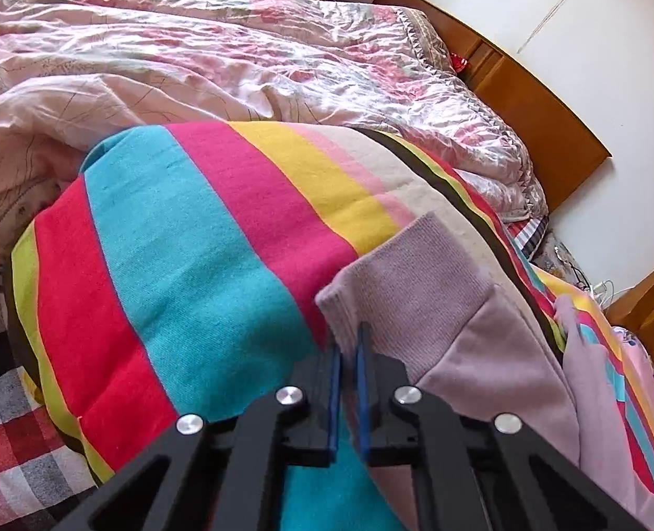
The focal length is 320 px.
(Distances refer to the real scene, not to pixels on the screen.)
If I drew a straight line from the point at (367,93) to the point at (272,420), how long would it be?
97.0 centimeters
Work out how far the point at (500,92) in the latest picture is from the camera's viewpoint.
119.8 centimeters
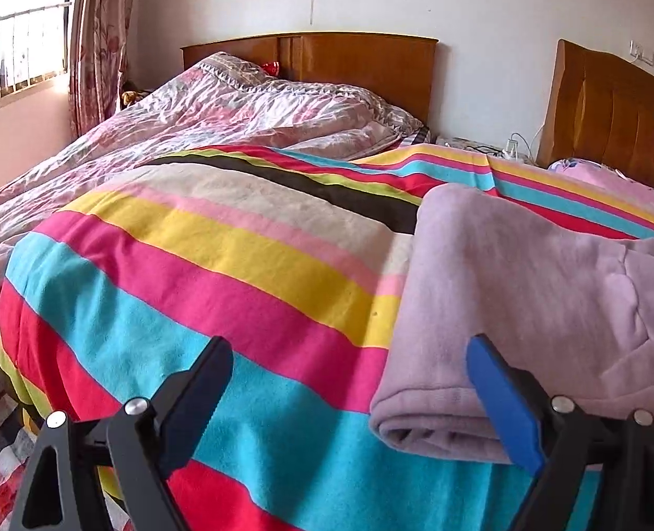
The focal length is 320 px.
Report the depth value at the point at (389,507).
10.7 centimeters
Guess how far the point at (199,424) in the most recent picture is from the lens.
8.6 centimeters
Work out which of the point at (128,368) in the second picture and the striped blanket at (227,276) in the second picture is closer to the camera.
the point at (128,368) in the second picture
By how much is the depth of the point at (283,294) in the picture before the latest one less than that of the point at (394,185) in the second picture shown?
23.1 centimeters
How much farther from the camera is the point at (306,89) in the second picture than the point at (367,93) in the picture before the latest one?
45.2 centimeters
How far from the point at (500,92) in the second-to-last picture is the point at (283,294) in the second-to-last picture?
158.5 centimeters
